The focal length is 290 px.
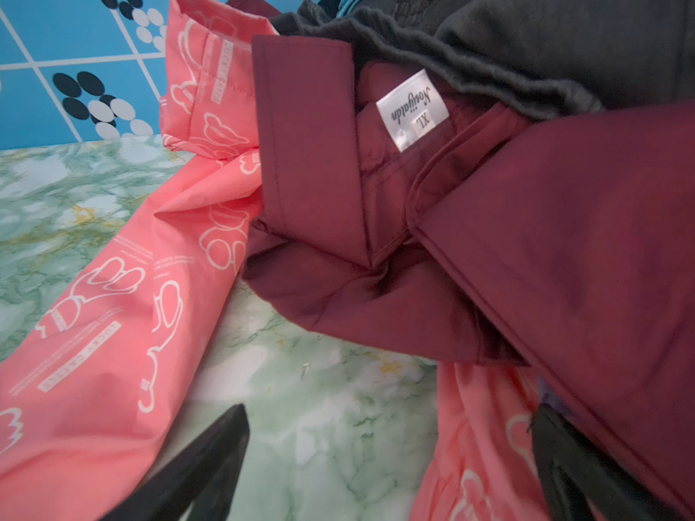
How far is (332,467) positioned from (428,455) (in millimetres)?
49

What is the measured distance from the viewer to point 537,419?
8.2 cm

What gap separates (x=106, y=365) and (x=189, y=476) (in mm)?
164

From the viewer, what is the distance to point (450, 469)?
0.12 metres

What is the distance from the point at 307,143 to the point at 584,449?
146 millimetres

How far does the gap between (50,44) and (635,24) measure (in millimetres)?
522

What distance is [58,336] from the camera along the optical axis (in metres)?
0.20

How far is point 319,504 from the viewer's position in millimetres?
144

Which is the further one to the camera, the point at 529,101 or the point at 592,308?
the point at 529,101

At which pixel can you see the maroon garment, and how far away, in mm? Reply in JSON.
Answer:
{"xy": [581, 248], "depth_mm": 80}

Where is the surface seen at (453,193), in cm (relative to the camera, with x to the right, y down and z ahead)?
(4.4, -2.6, 11.3)

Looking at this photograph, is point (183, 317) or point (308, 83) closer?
point (308, 83)

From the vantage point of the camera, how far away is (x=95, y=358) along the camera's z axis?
19.7 centimetres

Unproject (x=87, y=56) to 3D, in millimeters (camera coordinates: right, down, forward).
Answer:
(-288, -216, 369)

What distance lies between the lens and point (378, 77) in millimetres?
150

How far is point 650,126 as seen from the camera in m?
0.08

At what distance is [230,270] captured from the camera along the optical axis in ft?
0.71

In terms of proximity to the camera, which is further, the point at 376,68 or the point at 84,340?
the point at 84,340
